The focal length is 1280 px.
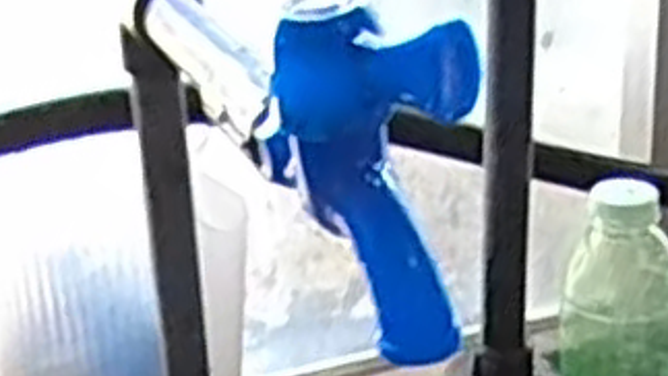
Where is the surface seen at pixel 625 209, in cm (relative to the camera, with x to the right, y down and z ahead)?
(13.9, 1.1, 62.9)

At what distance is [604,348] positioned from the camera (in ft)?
2.13

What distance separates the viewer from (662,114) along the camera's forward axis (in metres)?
0.83

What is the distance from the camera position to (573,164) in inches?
28.78

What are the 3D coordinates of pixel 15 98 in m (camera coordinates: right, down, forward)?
(-0.220, -0.062, 0.867)

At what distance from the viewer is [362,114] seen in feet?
0.96

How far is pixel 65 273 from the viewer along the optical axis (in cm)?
63.2

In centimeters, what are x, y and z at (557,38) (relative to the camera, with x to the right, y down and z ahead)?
(13.6, -9.2, 80.0)

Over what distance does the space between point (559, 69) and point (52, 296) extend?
35.9 cm

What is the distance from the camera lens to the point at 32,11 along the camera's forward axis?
839mm

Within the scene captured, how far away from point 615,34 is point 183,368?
1.251 ft

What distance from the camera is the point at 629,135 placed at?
32.98 inches

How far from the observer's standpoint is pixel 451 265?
83.9 centimetres

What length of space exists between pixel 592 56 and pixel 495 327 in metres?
0.27

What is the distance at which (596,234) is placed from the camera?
635 millimetres
